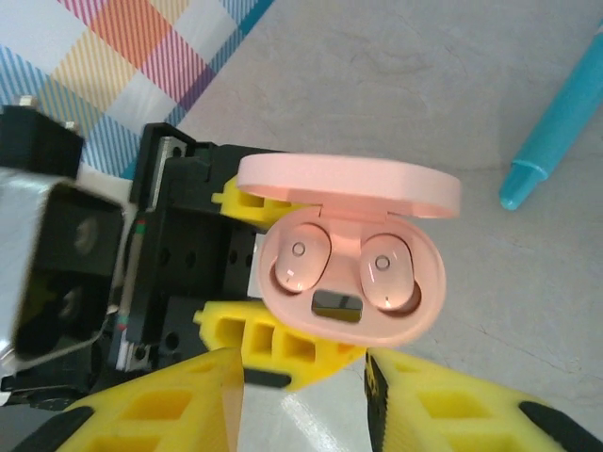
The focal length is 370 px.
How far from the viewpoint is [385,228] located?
11.3 centimetres

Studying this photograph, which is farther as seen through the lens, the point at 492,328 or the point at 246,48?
the point at 246,48

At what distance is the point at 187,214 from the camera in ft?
0.486

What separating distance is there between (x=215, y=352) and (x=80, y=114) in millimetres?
605

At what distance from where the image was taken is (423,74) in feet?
1.383

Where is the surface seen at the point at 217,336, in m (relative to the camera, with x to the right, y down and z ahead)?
(-0.027, 0.037, 0.124)

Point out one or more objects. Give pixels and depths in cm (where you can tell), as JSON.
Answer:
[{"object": "charging case", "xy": [346, 267], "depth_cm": 11.3}, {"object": "small dark window", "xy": [336, 305]}]

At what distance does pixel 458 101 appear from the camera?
1.279 ft

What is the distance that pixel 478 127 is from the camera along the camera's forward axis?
37.0 cm

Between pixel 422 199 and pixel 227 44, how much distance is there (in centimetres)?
67.9

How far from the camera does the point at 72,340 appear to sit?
93 mm

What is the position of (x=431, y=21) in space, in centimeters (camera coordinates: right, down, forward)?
(16.3, -24.9, 44.2)

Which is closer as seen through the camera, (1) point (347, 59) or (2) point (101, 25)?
(1) point (347, 59)

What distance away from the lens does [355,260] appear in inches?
4.43

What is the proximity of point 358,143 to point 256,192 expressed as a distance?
34.6 cm

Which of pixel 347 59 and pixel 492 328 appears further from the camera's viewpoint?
pixel 347 59

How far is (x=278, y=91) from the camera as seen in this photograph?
52.3cm

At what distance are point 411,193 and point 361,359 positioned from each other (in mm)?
298
